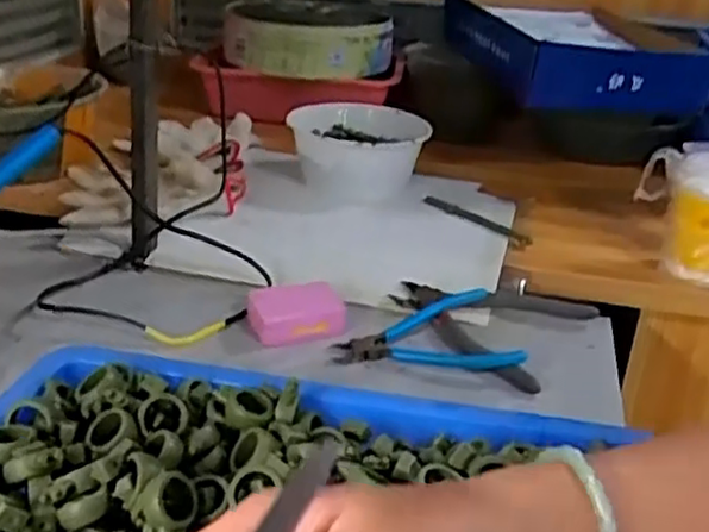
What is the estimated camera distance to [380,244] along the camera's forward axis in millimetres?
872

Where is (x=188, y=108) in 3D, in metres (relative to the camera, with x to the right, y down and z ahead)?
(-0.267, -0.252, 1.286)

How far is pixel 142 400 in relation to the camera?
0.438 meters

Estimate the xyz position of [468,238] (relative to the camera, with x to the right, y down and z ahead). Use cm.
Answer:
(12.5, -3.0, 88.0)

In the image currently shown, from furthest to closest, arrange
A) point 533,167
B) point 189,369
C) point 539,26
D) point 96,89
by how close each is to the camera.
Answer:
1. point 539,26
2. point 533,167
3. point 96,89
4. point 189,369

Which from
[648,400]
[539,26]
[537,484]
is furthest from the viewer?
[539,26]

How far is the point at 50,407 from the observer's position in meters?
0.433

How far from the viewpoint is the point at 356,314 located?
718mm

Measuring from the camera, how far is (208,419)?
0.445 m

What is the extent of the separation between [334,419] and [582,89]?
25.09 inches

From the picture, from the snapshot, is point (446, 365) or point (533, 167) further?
point (533, 167)

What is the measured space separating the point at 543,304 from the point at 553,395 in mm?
154

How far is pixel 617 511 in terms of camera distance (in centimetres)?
29.3

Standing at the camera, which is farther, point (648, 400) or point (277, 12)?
point (277, 12)

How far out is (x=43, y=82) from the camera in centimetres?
107.1

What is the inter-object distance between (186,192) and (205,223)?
55 millimetres

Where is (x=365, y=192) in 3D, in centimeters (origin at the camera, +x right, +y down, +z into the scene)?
(1.3, -8.5, 92.4)

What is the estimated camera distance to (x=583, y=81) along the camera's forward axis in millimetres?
927

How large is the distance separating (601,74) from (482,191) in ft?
0.635

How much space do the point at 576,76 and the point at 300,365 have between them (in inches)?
19.90

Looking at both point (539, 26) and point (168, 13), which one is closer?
point (539, 26)

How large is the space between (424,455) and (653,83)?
0.688 m

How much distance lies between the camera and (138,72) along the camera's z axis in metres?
0.757
